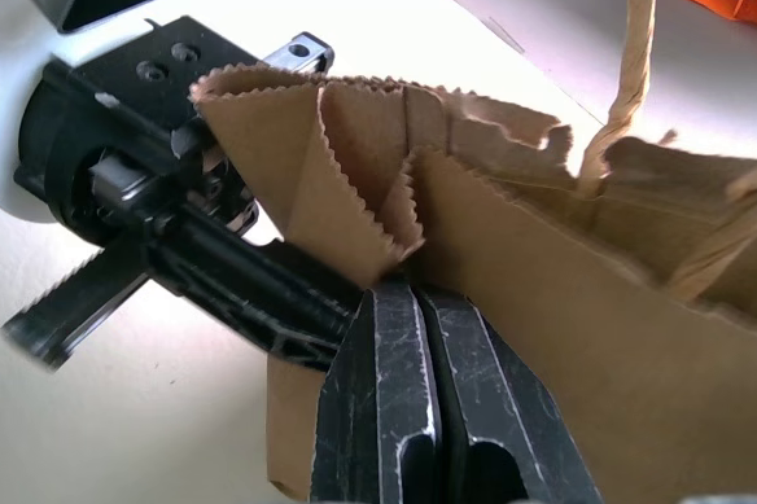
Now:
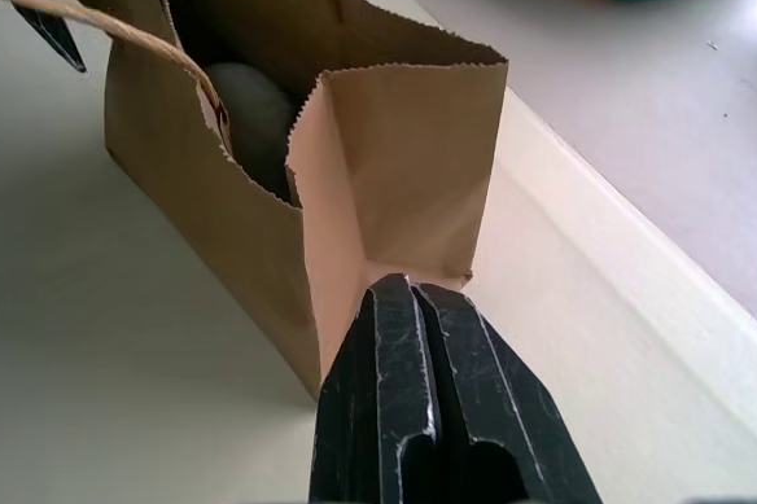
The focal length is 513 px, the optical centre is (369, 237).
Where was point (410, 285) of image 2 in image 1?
on the gripper
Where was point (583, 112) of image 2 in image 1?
out of view
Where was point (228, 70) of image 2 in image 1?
hidden
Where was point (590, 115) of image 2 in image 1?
out of view
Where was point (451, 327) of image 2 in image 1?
on the gripper
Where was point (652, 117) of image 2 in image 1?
out of view
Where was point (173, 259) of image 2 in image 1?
out of view
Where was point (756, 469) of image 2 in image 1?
out of view
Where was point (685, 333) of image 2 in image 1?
out of view
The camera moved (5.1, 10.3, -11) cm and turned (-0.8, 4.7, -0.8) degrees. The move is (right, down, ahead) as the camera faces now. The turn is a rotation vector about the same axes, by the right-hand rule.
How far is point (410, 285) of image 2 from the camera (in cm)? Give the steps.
In image 1: it moves with the camera, so can't triangulate
Estimated depth: about 8.6 cm
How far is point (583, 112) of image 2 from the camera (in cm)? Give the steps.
In image 1: out of view, so can't triangulate
Estimated depth: about 35.1 cm
